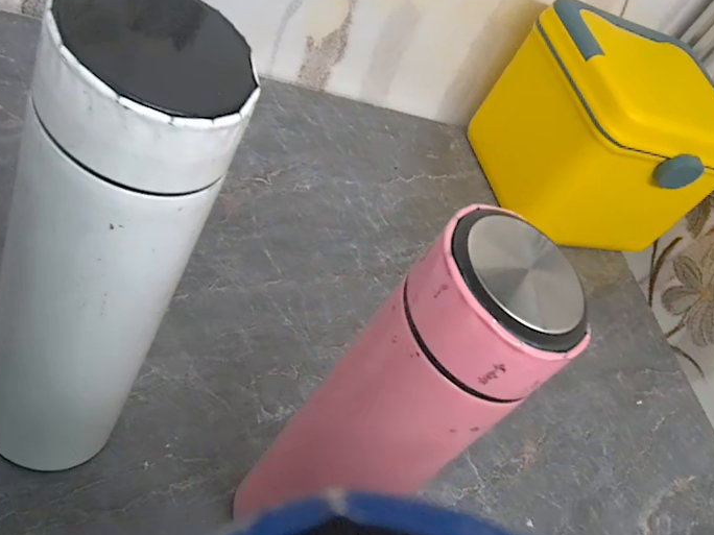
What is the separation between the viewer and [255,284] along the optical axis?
0.48 m

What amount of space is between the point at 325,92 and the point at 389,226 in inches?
6.76

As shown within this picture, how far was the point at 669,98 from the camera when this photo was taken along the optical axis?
0.63 metres

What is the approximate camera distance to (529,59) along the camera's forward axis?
0.66 m

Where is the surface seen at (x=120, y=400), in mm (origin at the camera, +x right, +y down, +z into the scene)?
(-109, 59, 321)

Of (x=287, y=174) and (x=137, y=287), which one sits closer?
(x=137, y=287)

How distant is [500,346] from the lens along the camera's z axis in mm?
226

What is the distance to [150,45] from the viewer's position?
0.21m

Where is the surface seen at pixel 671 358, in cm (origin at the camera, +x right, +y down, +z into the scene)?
(31.7, 8.8, 69.2)

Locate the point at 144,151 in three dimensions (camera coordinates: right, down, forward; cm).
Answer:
(-6.0, -3.0, 20.6)

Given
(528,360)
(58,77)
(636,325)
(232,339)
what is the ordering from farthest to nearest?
1. (636,325)
2. (232,339)
3. (528,360)
4. (58,77)

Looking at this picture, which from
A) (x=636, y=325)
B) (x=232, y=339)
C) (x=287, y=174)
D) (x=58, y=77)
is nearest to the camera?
(x=58, y=77)

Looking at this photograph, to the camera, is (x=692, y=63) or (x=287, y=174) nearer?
(x=287, y=174)

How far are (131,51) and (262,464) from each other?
206 mm

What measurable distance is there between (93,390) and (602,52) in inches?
19.80

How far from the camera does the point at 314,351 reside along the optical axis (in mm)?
470

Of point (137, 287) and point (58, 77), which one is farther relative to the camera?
point (137, 287)

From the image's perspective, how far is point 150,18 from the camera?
0.718 ft

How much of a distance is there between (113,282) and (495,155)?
519mm

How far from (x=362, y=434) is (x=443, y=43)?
0.52 m

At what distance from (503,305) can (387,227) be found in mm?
363

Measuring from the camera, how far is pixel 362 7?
2.131 ft

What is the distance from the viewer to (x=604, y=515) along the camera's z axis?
515 millimetres
